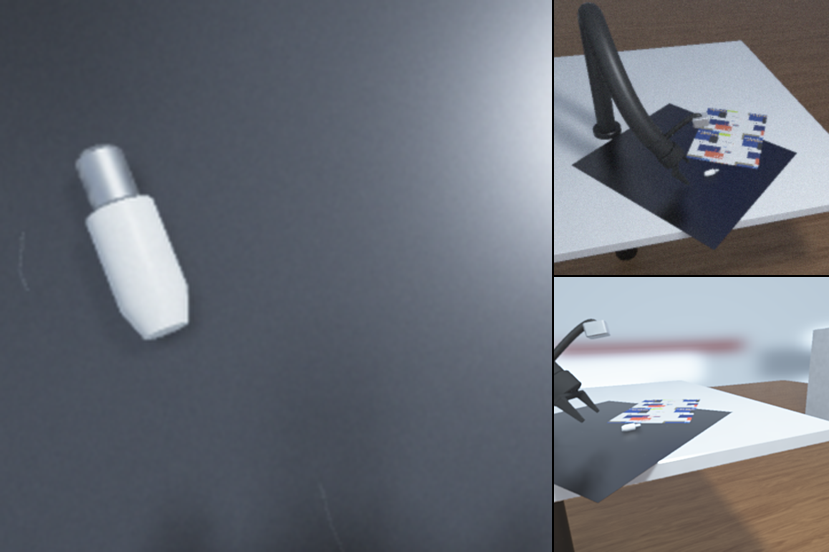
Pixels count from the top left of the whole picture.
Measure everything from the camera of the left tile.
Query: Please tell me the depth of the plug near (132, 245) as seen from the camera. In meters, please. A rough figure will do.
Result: Looks like 0.18 meters.
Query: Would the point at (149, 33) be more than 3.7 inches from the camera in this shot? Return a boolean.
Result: True
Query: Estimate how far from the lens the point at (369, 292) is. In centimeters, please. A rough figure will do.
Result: Close to 19 centimeters.
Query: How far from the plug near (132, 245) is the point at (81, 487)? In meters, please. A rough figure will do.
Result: Close to 0.05 meters.
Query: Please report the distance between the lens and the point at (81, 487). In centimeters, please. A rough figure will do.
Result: Roughly 19 centimeters.
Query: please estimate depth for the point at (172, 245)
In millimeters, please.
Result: The camera is 196 millimeters from the point at (172, 245).
